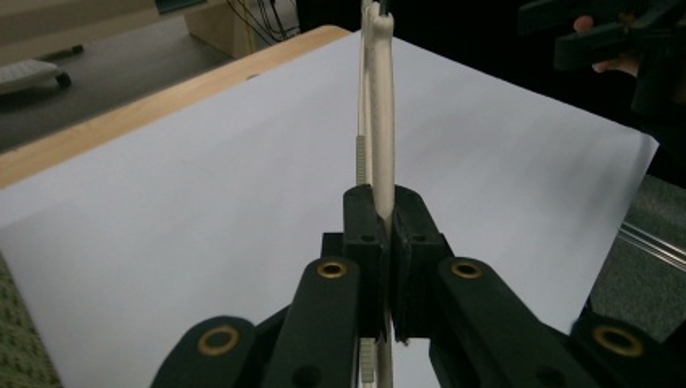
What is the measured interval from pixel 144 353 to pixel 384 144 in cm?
27.0

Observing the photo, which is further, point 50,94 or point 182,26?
point 182,26

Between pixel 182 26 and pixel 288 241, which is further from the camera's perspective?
pixel 182 26

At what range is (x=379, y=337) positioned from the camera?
0.085 metres

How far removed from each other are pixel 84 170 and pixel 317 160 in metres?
0.259

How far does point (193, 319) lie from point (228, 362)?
0.260m

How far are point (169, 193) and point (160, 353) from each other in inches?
6.62

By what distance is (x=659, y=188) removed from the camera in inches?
51.10

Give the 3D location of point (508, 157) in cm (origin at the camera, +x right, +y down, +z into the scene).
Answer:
(20.0, -4.4, 42.4)

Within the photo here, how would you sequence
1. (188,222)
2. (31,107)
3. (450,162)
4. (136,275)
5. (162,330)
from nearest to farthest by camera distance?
(162,330), (136,275), (188,222), (450,162), (31,107)

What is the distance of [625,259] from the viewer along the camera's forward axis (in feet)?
3.569

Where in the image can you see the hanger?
(381, 122)

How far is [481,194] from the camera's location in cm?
38.1

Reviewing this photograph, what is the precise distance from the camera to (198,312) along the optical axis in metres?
0.283

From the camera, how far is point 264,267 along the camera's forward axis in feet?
1.027

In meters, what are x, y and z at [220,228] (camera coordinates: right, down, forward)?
(-0.119, 0.033, 0.340)

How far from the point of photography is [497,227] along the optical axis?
1.155ft

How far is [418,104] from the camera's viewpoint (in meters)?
0.498
